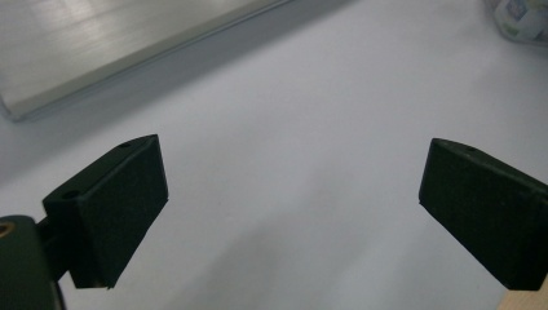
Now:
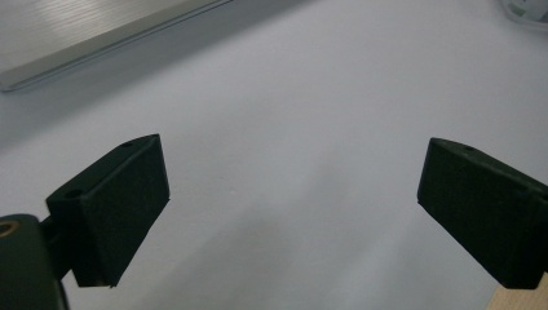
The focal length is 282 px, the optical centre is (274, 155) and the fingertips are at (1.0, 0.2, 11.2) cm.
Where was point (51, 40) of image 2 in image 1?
[59, 71]
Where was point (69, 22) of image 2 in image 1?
[76, 53]
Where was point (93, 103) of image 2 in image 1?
[99, 130]
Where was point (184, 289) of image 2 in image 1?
out of view
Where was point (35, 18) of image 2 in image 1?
[45, 51]
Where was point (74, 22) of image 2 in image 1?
[81, 53]
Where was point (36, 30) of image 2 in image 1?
[46, 62]
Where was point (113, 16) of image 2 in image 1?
[118, 45]
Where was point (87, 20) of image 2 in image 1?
[93, 50]
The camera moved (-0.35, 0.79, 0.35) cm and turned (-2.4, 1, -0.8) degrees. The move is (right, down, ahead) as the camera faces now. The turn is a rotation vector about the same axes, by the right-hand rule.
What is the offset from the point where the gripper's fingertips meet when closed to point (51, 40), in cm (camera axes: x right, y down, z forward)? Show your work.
In image 1: (59, 71)
Lens distortion: small
Corrected for the turn = (59, 71) rotated by (2.4, -1, 0.8) degrees = (49, 54)
Parallax in y = 54 − 40 = 14 px
Pixels from centre = 54 − 155 = -101 px
Depth = (focal length × move down − pixels from centre × move ahead) ÷ parallax = (282 × 0.79 − (-101) × 0.35) ÷ 14 = (222.78 − (-35.35)) ÷ 14 = 258.13 ÷ 14 = 18.4 cm
Right of the camera ≈ -14.8 cm
Down from the camera ≈ -7.6 cm
From the fingertips = (right, down, depth) − fingertips = (-14.8, -7.6, 18.4) − (1.0, 0.2, 11.2) = (-15.8, -7.8, 7.2) cm
Between the fingers? no
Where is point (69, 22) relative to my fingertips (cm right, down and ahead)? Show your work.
In image 1: (76, 53)
Lens distortion: small
Corrected for the turn = (76, 53) rotated by (2.4, -1, 0.8) degrees = (67, 35)
Parallax in y = 35 − 22 = 13 px
Pixels from centre = 35 − 155 = -120 px
Depth = (focal length × move down − pixels from centre × move ahead) ÷ parallax = (282 × 0.79 − (-120) × 0.35) ÷ 13 = (222.78 − (-42)) ÷ 13 = 264.78 ÷ 13 = 20.4 cm
Right of the camera ≈ -15.0 cm
Down from the camera ≈ -9.7 cm
From the fingertips = (right, down, depth) − fingertips = (-15.0, -9.7, 20.4) − (1.0, 0.2, 11.2) = (-16.0, -9.9, 9.2) cm
Between the fingers? no
